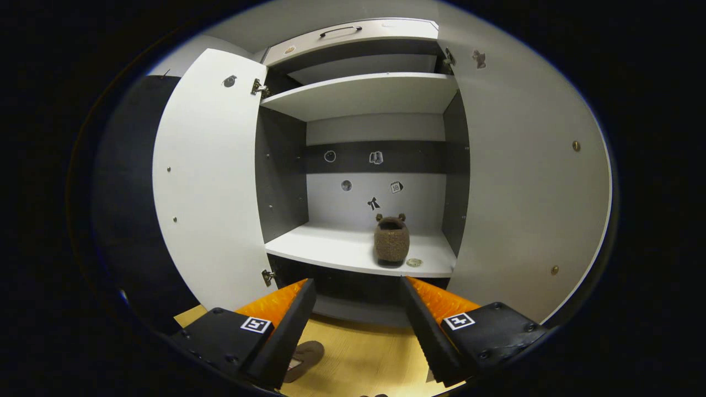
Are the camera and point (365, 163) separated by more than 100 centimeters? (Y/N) N
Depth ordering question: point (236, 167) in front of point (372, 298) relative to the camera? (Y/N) Y
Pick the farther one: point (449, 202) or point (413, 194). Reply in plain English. That's point (413, 194).
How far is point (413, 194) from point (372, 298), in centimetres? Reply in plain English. Looks like 39.4 centimeters.
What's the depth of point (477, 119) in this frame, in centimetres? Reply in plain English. 19.5 centimeters or so.
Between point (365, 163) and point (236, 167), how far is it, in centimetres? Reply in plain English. Roughly 40.9 centimeters.
